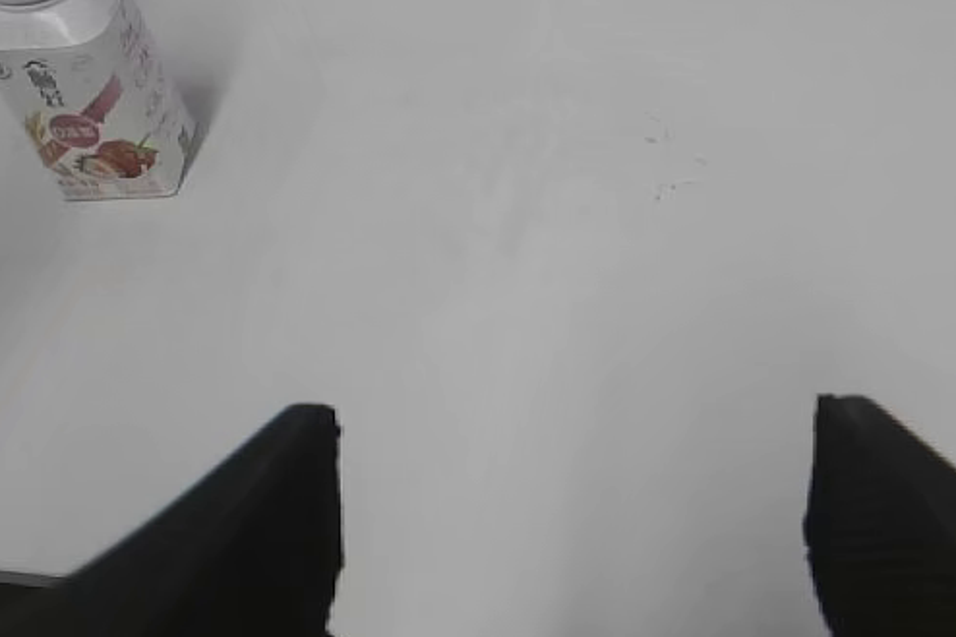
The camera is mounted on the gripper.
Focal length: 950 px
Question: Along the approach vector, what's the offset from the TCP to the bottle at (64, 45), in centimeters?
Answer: 27.6

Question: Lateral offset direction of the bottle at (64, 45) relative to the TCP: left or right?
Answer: left

